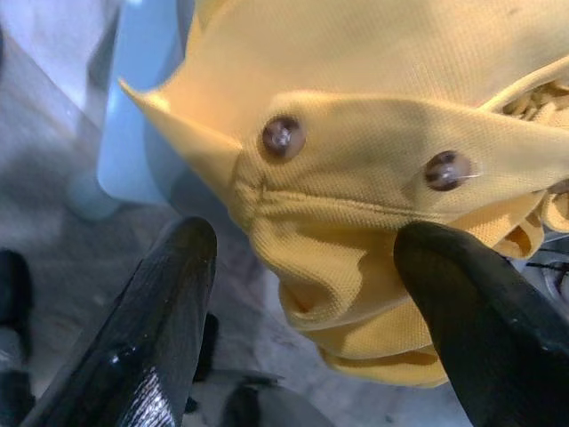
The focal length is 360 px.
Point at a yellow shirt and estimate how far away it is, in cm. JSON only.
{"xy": [388, 84], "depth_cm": 9.1}
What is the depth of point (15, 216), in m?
0.561
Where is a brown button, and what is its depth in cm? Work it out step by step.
Pixel: (447, 171)
Endpoints: (426, 181), (468, 160)
Span in the image = sqrt((468 - 426)^2 + (181 - 160)^2) = 47 px
Physical span: about 1.2 cm
Distance = focal length * physical span / span in the image = 360 * 1.2 / 47 = 9.2 cm
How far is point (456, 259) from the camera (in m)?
0.078
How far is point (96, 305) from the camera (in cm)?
62.3
